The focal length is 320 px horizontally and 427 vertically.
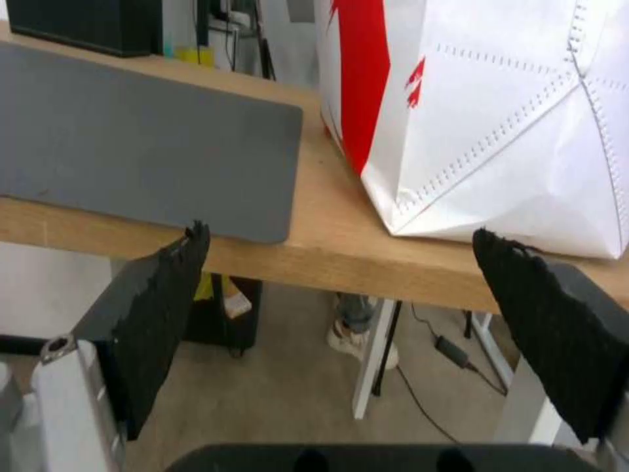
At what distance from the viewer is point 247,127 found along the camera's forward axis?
36.0cm

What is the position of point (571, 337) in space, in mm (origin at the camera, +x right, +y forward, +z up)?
(65, 81, -19)

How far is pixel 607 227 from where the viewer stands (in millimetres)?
218

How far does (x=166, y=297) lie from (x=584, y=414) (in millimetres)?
110

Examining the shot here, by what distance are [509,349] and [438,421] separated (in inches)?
21.54

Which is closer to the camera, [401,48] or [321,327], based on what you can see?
[401,48]

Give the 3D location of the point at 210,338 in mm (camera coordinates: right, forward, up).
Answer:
(-371, 1129, -266)

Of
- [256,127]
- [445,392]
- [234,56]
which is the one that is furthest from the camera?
[234,56]

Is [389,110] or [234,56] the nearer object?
[389,110]

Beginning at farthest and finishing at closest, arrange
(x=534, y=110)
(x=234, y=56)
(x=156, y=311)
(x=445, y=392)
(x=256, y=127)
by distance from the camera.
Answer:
(x=234, y=56)
(x=445, y=392)
(x=256, y=127)
(x=534, y=110)
(x=156, y=311)

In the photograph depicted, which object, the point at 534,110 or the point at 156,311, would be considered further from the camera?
the point at 534,110

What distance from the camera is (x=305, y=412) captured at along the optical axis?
1017 mm

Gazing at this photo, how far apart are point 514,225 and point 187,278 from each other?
0.672ft

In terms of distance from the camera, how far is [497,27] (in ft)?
0.59

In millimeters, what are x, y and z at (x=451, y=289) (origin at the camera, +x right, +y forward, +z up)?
(83, 193, -23)

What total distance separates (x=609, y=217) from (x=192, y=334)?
114.4 centimetres

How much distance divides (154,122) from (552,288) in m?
0.33

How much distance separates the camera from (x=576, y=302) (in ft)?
0.26

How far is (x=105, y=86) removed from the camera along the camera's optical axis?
1.251ft

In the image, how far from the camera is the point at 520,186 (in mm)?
203

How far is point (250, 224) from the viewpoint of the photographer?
0.19 metres

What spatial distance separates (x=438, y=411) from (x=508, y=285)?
118.7 cm

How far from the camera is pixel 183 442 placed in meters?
0.87
